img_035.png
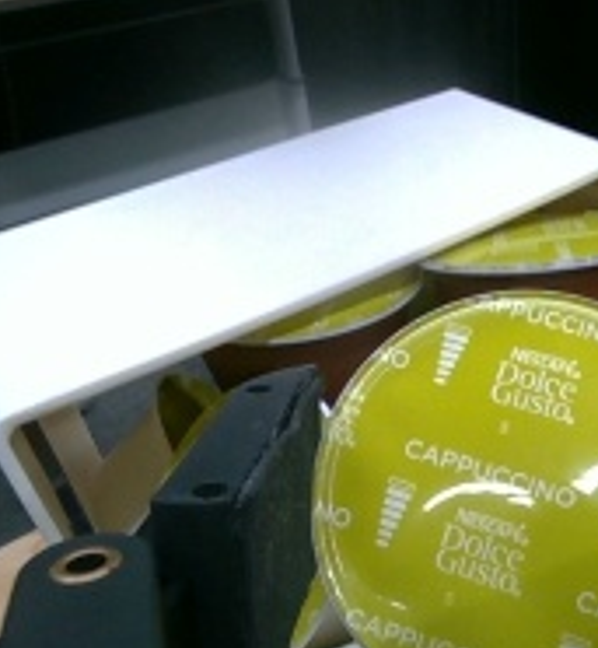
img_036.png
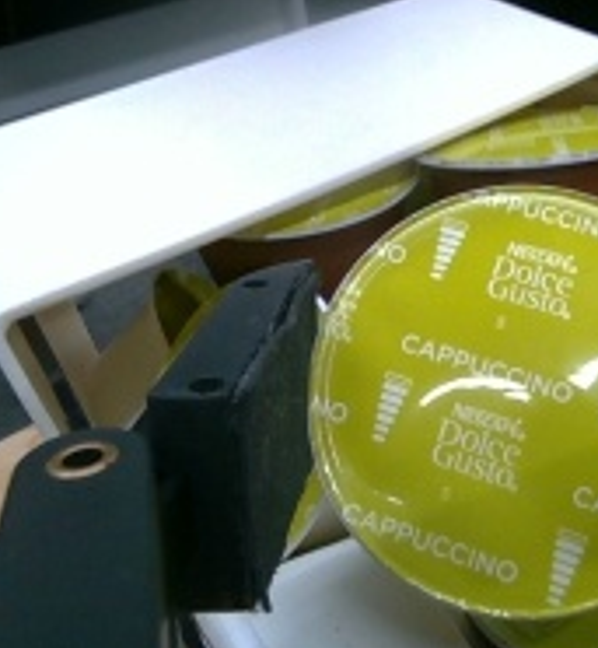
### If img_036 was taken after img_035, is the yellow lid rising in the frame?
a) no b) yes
b) yes

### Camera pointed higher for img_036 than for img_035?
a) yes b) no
b) no

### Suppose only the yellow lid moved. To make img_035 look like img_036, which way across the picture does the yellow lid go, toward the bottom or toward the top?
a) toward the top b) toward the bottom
a) toward the top

